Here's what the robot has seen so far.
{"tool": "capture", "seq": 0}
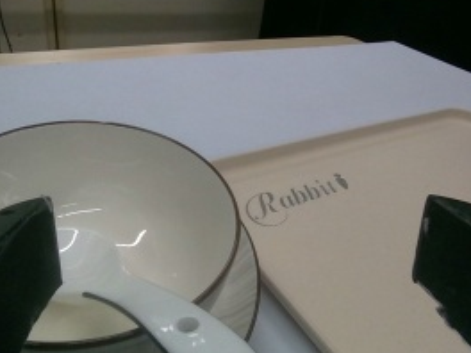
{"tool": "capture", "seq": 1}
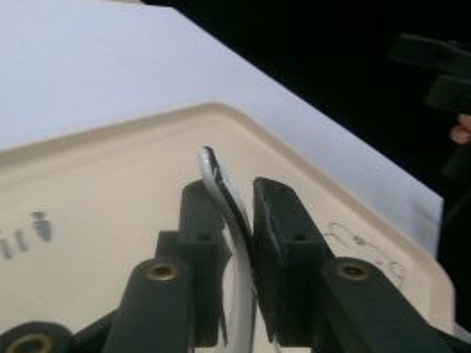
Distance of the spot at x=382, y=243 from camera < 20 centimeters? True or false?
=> false
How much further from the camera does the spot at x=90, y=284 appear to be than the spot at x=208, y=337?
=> roughly 9.6 centimeters
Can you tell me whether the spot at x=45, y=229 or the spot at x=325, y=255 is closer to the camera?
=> the spot at x=325, y=255
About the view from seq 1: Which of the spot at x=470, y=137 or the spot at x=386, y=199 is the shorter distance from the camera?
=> the spot at x=470, y=137
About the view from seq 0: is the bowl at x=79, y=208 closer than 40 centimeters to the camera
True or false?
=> true
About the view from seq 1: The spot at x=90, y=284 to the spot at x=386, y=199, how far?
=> roughly 35.3 centimeters
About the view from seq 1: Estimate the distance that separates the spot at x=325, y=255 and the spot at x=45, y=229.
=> roughly 15.5 centimeters
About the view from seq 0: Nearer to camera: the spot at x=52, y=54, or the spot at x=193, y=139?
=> the spot at x=193, y=139
